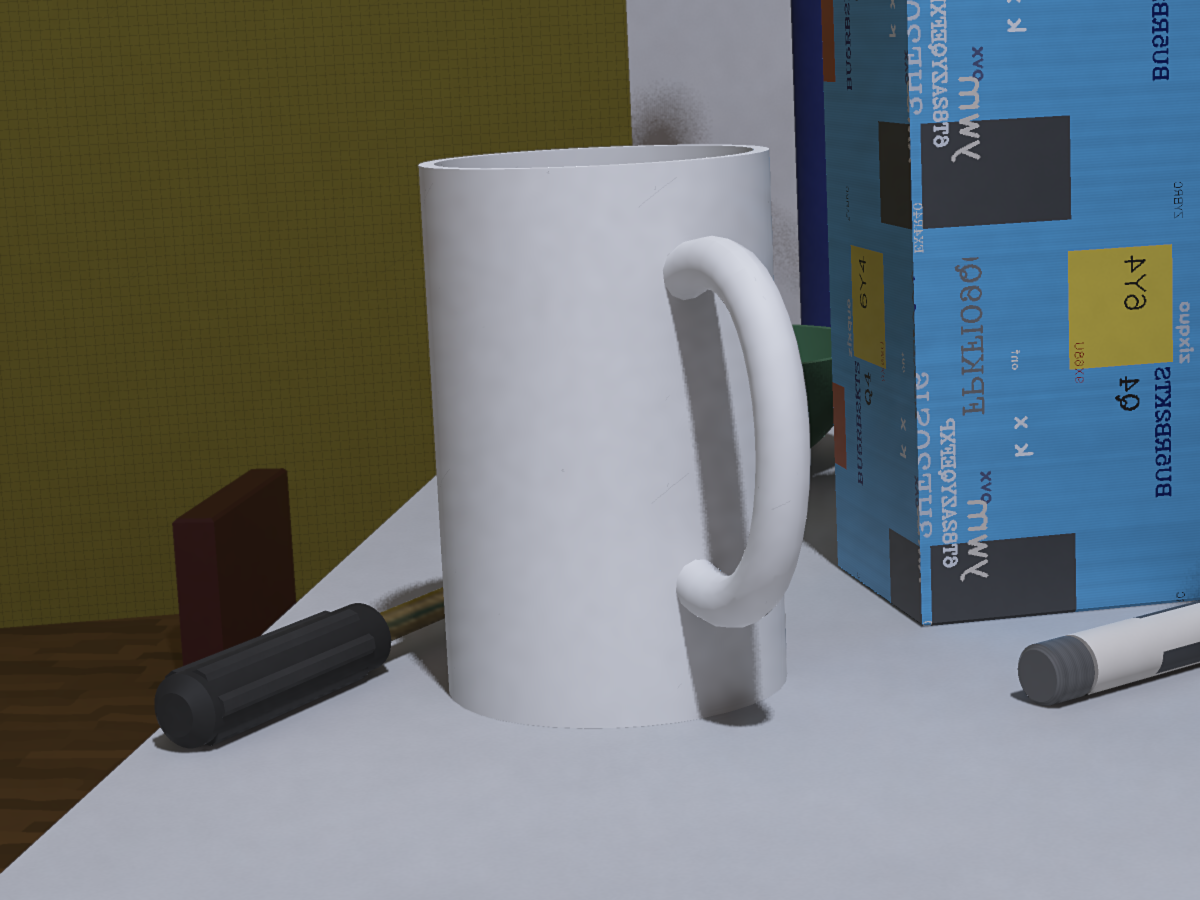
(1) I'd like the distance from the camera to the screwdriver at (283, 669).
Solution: around 48.7 cm
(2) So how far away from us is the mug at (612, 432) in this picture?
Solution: around 46.5 cm
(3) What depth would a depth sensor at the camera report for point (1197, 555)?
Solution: around 55.0 cm
